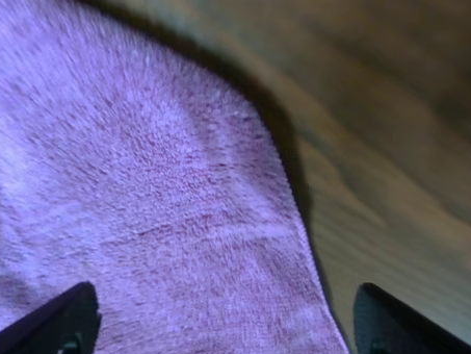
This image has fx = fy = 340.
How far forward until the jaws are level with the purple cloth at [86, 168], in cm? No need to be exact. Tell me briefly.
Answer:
8 centimeters more.
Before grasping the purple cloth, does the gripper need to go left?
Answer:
Yes
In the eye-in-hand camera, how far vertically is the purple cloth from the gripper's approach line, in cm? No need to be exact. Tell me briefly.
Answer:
Estimate: 1 centimeter up.
